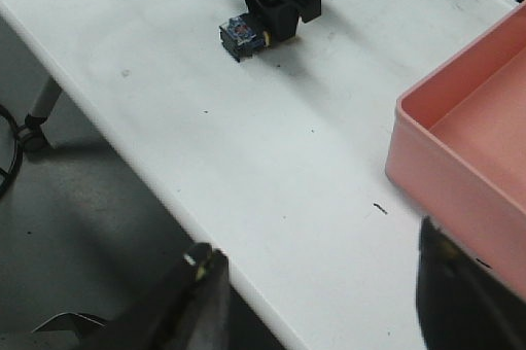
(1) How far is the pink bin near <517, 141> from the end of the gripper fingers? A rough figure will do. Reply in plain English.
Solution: Close to 438 millimetres.
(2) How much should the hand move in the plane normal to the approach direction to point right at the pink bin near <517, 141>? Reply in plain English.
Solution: The gripper should go 199 millimetres to the right and 110 millimetres down.
